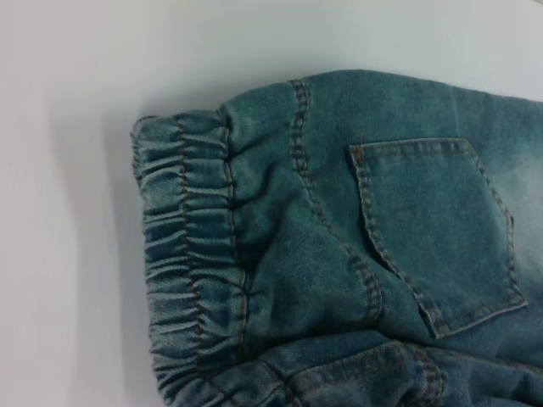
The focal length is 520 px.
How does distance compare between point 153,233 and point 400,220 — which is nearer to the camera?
point 153,233

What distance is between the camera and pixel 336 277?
235 mm

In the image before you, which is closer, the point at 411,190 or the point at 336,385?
the point at 336,385

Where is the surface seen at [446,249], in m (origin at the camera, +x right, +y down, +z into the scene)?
(0.109, 0.026, 0.313)

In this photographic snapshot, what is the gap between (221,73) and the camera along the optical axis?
262 millimetres

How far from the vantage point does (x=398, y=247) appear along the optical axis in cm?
29.2

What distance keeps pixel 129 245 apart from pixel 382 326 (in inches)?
4.81

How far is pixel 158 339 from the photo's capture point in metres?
0.20

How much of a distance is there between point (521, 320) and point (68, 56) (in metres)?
0.29

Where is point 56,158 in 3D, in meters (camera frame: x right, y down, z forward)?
(-0.084, -0.019, 0.209)

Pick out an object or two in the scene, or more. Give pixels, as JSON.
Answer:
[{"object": "ruched band", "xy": [187, 271]}]

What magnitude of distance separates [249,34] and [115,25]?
72 millimetres

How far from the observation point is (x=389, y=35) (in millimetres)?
340

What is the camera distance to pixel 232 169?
229 mm

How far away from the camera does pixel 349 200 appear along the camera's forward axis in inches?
11.15

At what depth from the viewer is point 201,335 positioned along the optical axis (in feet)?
0.68

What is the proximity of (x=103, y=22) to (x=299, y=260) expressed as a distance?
13.9 centimetres

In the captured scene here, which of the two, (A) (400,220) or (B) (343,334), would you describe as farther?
(A) (400,220)
